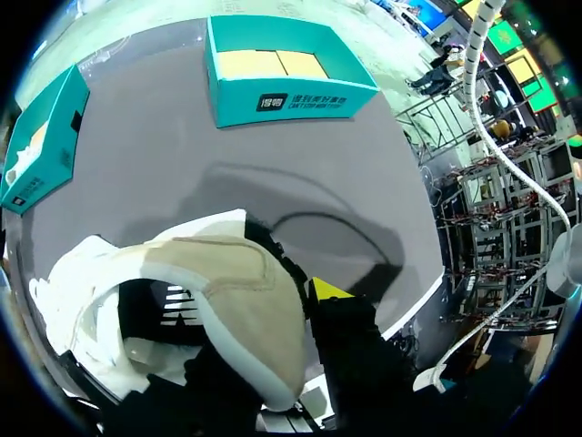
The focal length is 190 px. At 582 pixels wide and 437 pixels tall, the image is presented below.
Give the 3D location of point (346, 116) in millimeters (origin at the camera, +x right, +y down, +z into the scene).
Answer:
(142, -257, 480)

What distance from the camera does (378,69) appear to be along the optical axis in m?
2.11

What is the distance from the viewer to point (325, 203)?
41.3cm

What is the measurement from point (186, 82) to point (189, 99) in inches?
2.65

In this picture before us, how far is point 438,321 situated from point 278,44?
2.97 meters

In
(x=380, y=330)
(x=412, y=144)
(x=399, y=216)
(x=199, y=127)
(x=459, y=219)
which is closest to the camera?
(x=199, y=127)

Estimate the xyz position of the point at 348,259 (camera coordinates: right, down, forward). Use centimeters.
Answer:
(12.0, 11.3, 41.0)

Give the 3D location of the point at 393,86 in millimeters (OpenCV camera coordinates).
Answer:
(1425, -1774, 2115)

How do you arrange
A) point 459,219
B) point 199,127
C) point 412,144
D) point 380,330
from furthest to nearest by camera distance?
1. point 412,144
2. point 459,219
3. point 380,330
4. point 199,127

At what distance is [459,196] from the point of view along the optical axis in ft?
7.02

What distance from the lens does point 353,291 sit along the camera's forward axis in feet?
1.31

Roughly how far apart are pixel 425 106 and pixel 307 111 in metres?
3.28

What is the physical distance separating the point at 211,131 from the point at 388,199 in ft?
1.56

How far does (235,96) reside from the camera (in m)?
0.28

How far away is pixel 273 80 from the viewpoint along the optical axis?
0.888 feet

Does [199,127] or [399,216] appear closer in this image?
[199,127]

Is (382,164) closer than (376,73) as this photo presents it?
Yes

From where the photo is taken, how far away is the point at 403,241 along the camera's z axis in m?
0.49

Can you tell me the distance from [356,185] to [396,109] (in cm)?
222.6

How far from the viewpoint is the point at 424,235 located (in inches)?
21.20

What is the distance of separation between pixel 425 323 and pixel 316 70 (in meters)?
2.46

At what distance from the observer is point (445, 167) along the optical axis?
7.165 feet

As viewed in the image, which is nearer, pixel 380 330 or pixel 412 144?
pixel 380 330
